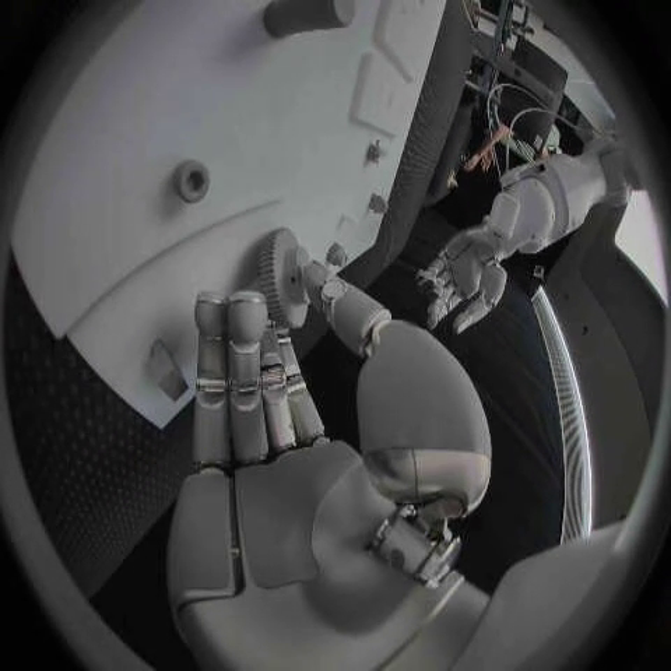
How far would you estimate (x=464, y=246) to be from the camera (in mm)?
221

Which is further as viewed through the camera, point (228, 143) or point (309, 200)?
point (309, 200)

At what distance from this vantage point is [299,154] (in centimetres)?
10.5

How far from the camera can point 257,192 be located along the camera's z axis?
0.093 meters

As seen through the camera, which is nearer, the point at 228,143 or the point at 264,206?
the point at 228,143

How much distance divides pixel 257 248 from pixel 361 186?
149mm

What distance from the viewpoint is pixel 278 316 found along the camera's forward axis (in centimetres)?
12.0

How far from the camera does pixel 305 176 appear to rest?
0.415 feet

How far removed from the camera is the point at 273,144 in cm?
8.6

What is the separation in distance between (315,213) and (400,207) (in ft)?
1.124

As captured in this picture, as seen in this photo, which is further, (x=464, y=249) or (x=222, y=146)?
(x=464, y=249)

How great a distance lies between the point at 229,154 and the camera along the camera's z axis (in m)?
0.068

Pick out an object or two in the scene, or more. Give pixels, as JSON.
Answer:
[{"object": "gear", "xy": [278, 270]}]

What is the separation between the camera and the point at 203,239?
0.088 metres

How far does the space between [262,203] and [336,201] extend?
4.04 inches

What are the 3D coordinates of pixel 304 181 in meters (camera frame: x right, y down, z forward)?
(-0.020, -0.097, 0.128)

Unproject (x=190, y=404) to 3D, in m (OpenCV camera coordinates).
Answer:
(-0.135, 0.054, 0.148)

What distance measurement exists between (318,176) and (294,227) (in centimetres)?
4.0
